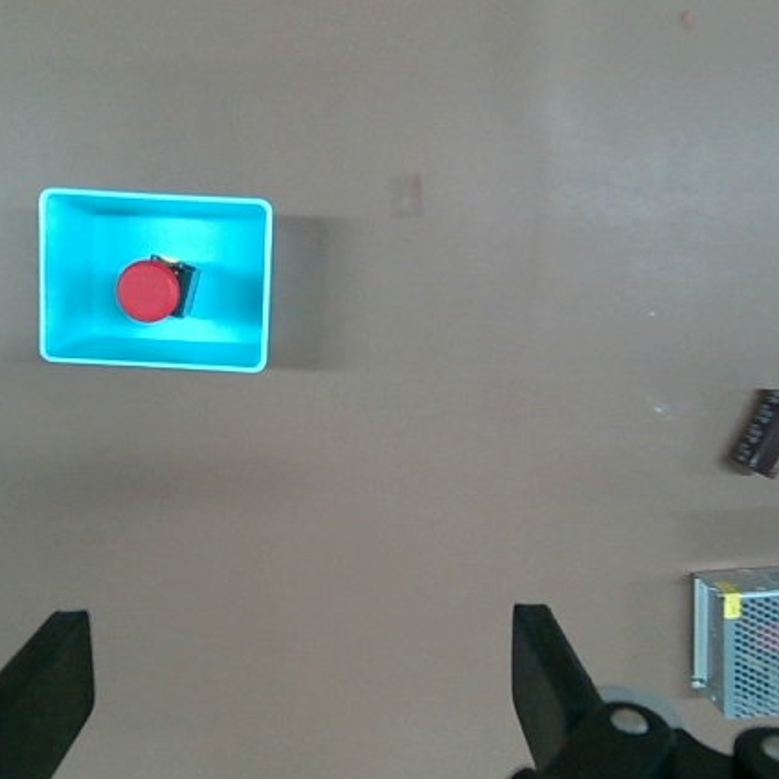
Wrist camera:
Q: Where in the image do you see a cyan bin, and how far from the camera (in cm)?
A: (59, 272), 46.0 cm
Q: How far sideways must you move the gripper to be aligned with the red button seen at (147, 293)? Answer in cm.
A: left by 11.4 cm
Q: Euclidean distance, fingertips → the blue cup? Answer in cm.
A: not in view
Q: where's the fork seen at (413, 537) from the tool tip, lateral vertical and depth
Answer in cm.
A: fork not found
